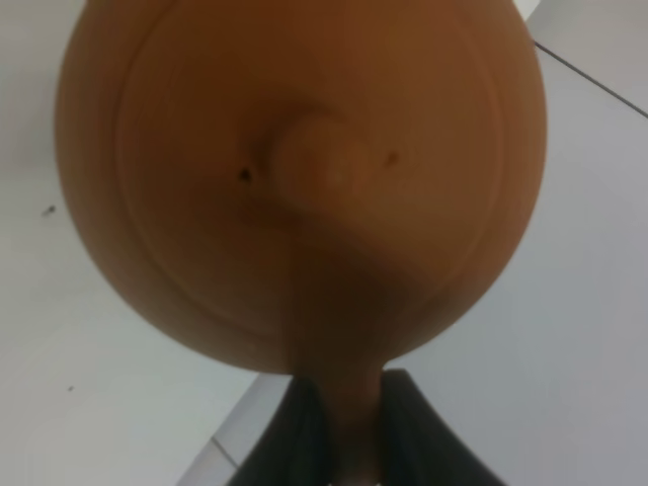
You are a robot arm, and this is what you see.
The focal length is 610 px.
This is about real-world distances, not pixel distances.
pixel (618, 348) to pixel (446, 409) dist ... 12 centimetres
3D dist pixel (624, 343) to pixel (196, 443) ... 30 centimetres
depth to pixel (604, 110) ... 39 centimetres
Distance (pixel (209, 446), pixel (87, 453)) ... 15 centimetres
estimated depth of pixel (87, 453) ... 30 centimetres
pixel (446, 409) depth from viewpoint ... 43 centimetres
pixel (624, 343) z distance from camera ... 41 centimetres
